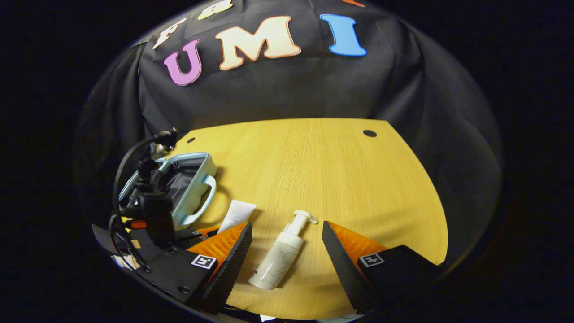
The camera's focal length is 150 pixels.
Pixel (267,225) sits 11.0 in from the camera.
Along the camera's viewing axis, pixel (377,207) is 10.1 in out.
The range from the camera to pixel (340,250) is 3.5 in.
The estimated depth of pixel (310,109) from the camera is 24.9 in.
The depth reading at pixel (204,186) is 14.5 in.
